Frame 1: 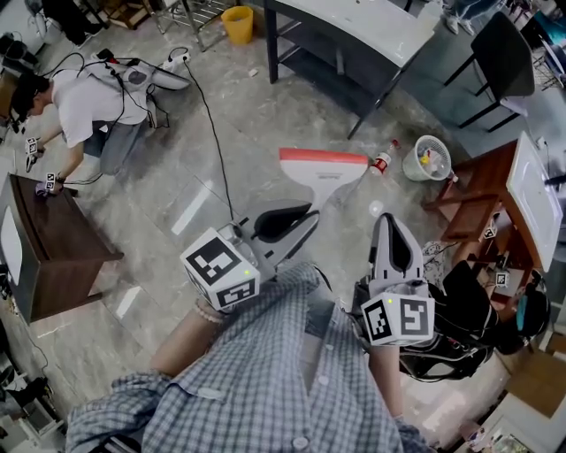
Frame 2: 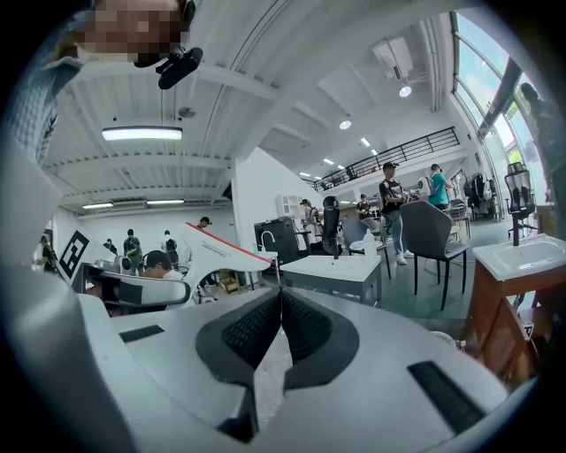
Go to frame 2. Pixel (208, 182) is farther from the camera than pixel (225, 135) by 1.62 m.
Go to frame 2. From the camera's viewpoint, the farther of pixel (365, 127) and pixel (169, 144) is pixel (365, 127).
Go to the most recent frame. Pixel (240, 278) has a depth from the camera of 2.57 m.
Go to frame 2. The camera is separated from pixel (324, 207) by 1.61 m.
